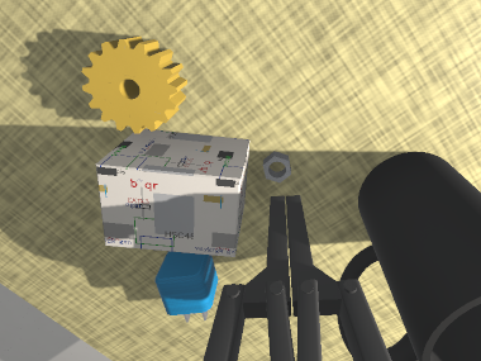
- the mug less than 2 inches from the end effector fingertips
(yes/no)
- no
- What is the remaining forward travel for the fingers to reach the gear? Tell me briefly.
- About 2 inches, forward only.
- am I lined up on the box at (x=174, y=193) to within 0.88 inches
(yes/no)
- no
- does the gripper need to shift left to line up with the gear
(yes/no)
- yes
